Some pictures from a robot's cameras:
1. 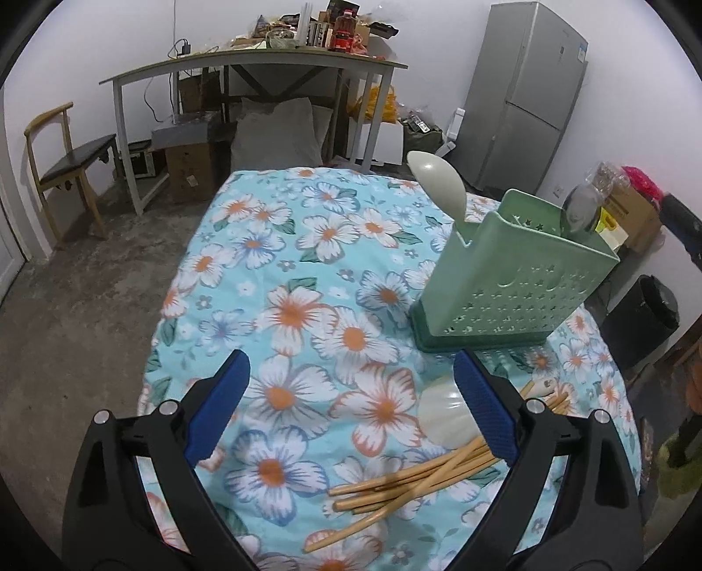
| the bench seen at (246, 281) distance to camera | 24.0 cm |
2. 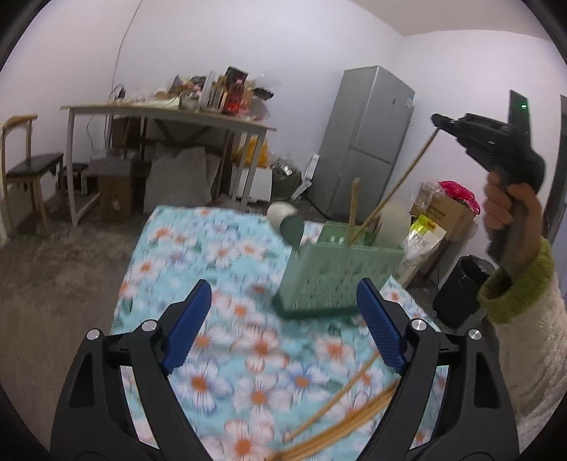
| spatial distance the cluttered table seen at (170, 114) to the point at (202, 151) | 65.6 cm |
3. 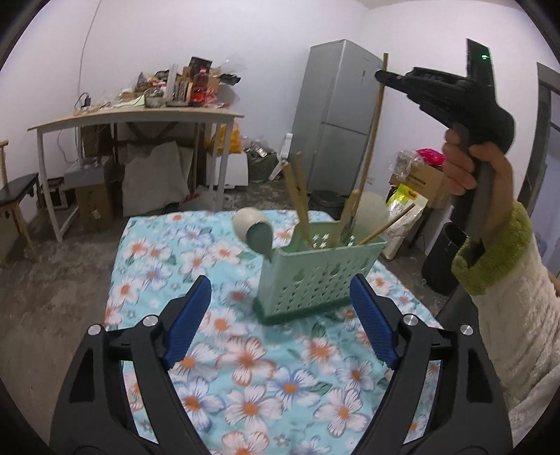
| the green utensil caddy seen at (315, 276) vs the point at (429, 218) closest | the green utensil caddy seen at (315, 276) |
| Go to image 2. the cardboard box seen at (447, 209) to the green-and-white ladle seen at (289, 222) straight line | 156.5 cm |
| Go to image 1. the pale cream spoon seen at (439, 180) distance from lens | 16.6 cm |
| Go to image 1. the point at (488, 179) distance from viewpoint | 172.7 cm |
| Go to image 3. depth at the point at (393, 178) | 158.5 cm |
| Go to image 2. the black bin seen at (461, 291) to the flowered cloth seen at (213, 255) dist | 148.8 cm |
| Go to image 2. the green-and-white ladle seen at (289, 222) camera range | 27.1 cm |
